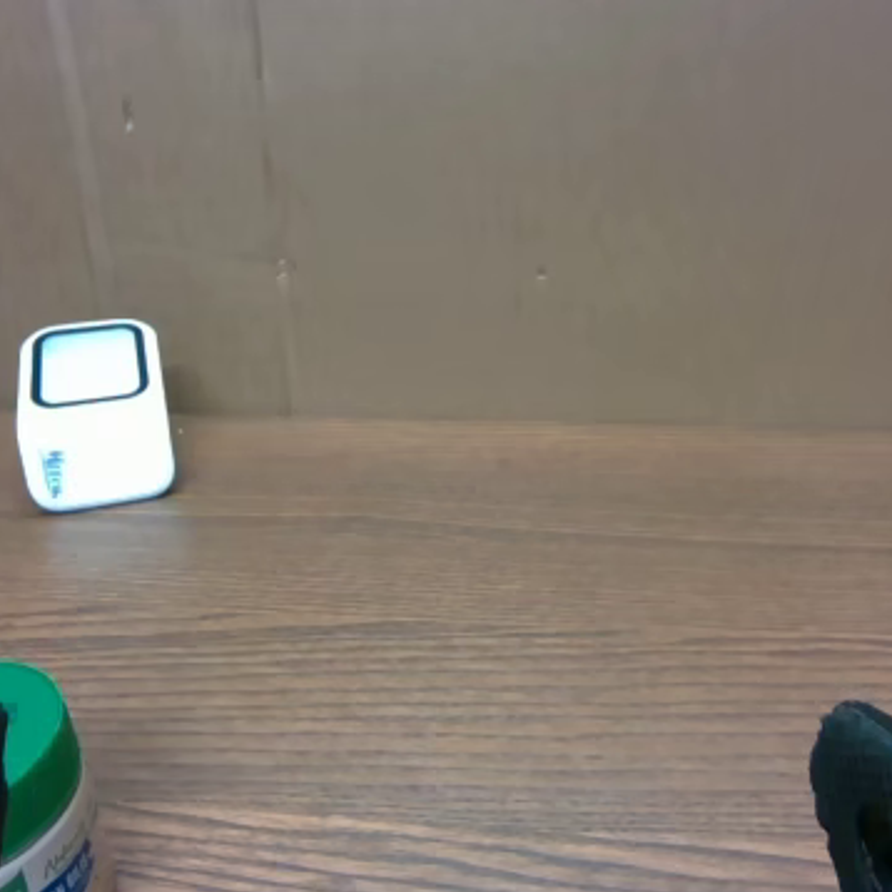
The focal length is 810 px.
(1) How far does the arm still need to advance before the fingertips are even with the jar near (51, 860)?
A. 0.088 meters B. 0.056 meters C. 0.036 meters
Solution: A
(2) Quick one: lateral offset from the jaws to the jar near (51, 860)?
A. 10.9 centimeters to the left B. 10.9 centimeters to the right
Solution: A
